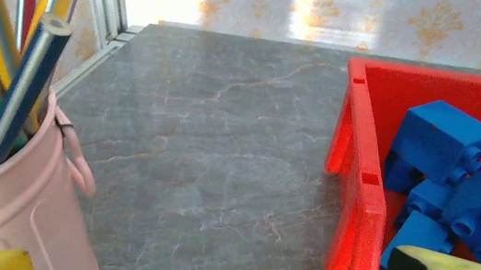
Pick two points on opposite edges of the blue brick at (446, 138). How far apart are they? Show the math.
Real size ~ 4.6 cm
Endpoints: (426, 176), (462, 111)
Size in the image = sqrt((462 - 426)**2 + (176 - 111)**2) = 74 px
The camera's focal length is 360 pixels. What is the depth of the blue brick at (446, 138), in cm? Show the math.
Depth = focal length * real size / size in the image = 360 * 4.6 / 74 = 22.4 cm
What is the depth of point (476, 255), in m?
0.174
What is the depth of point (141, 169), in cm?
27.3
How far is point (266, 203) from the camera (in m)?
0.247
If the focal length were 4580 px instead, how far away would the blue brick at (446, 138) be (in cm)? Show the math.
Depth = focal length * real size / size in the image = 4580 * 4.6 / 74 = 284.7 cm
